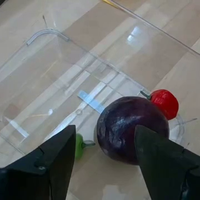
Operator: What is the two-direction offset between the gripper axis and the dark purple ball located at (125, 133)?
[A] 2.0 cm right / 2.4 cm up [B] 2.0 cm right / 2.4 cm down
Robot: B
Operator: What forward advance puts the fingertips level with the dark purple ball located at (125, 133)?
[A] 7.2 cm [B] 22.6 cm [C] 12.8 cm [D] 4.1 cm
Robot: D
